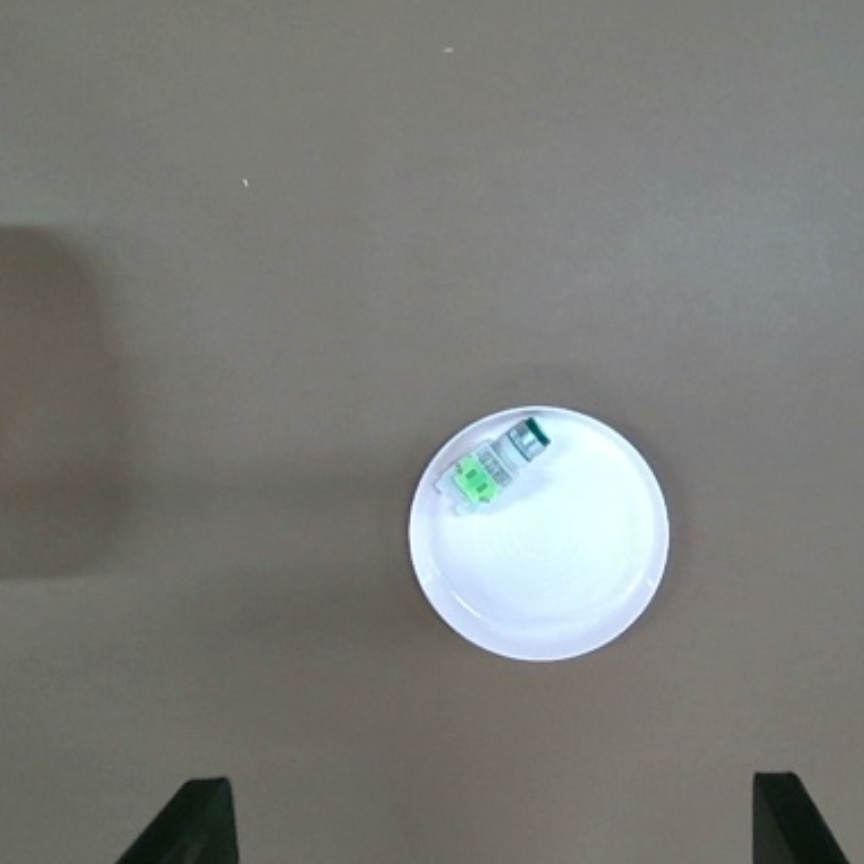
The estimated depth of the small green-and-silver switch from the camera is 61 cm.
